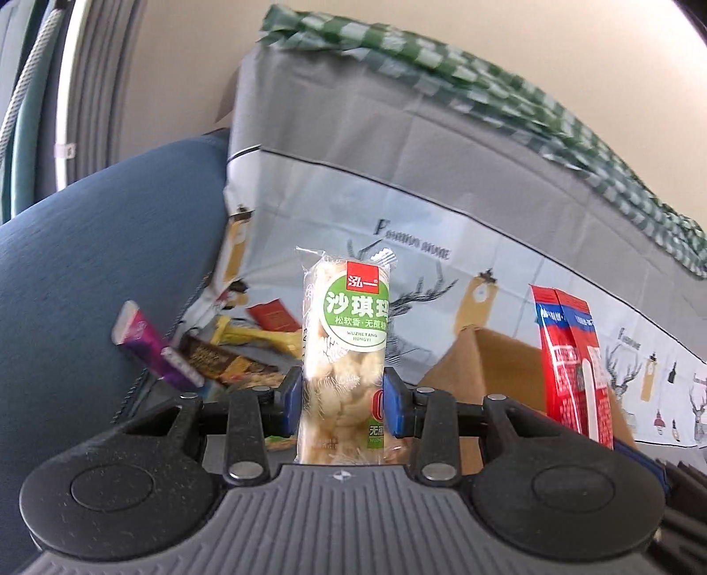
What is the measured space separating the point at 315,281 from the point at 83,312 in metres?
0.175

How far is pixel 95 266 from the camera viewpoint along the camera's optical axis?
0.661 ft

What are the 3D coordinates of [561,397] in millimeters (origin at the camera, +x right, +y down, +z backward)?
(92, 43, -112)

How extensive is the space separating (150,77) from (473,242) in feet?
2.703

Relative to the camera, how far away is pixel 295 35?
369 millimetres

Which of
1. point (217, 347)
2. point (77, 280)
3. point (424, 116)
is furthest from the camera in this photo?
point (424, 116)

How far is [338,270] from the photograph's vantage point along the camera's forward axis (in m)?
0.154

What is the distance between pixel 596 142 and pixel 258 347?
84.2 centimetres

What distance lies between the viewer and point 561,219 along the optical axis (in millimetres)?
506

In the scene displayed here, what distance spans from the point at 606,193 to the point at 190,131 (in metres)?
0.922

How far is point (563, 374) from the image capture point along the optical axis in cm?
11.6

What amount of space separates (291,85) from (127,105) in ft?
1.747

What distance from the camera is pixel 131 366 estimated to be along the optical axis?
244mm

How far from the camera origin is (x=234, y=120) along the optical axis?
0.396 metres

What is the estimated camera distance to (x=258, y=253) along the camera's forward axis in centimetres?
51.2

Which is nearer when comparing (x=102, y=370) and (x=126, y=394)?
(x=102, y=370)

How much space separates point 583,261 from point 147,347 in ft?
2.344

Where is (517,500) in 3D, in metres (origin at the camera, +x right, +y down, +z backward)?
(0.033, 0.039, -0.048)

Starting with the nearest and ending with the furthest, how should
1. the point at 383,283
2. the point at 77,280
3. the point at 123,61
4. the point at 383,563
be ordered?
the point at 383,563
the point at 383,283
the point at 77,280
the point at 123,61

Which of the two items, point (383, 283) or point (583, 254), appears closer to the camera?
point (383, 283)

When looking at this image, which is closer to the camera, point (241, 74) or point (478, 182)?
point (241, 74)

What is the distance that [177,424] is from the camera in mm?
72

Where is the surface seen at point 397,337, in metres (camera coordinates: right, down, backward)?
(0.084, 0.066, -0.514)
